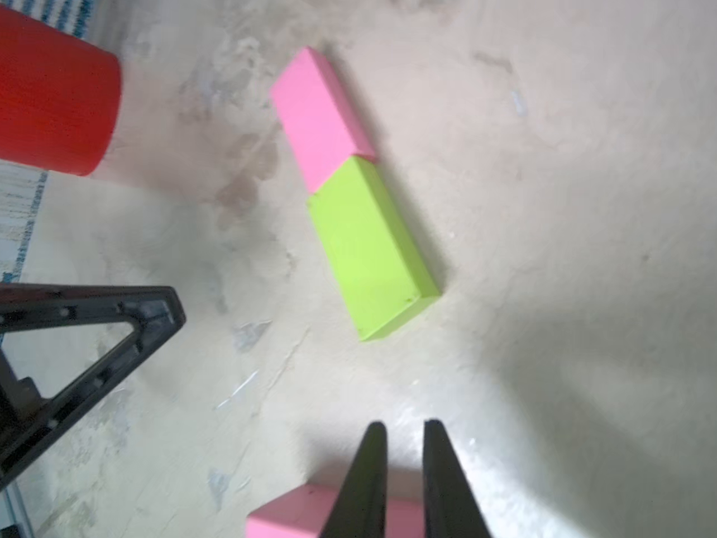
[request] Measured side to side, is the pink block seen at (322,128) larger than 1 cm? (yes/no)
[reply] yes
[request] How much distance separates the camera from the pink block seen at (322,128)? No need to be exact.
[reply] about 16 cm
